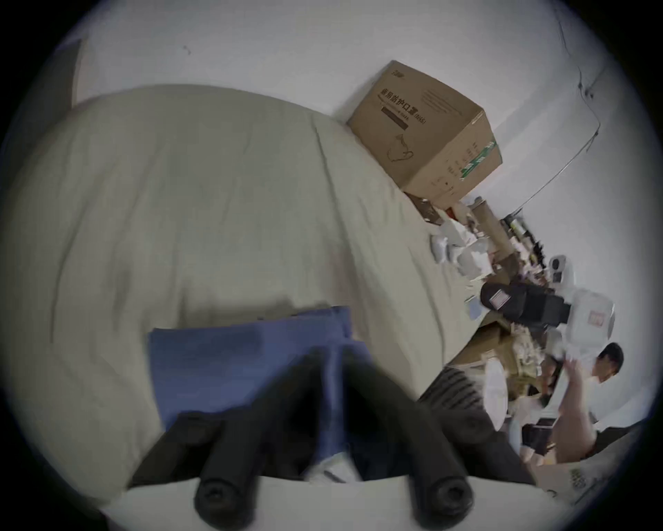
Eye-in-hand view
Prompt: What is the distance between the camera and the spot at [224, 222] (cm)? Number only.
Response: 25.2

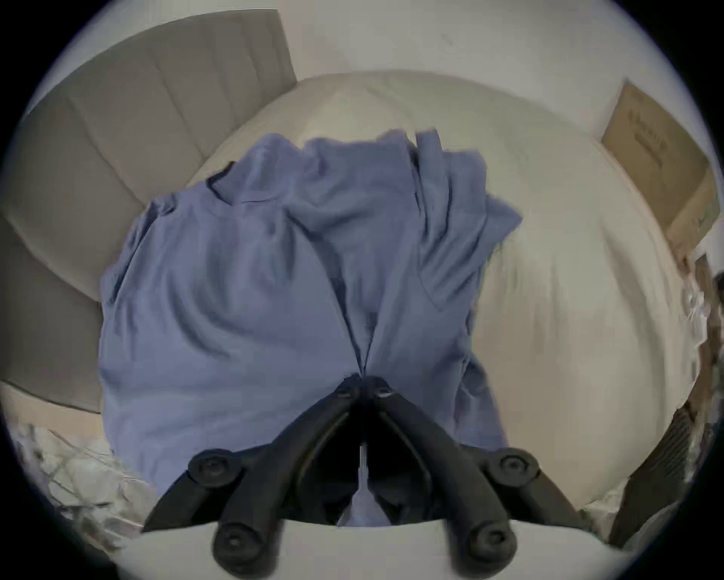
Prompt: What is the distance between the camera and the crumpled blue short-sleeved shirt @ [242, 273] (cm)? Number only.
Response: 16.1

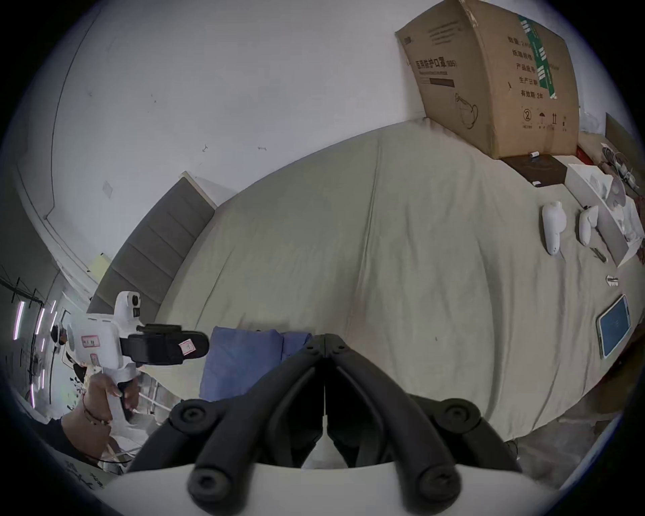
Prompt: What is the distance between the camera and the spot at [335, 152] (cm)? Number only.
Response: 81.5

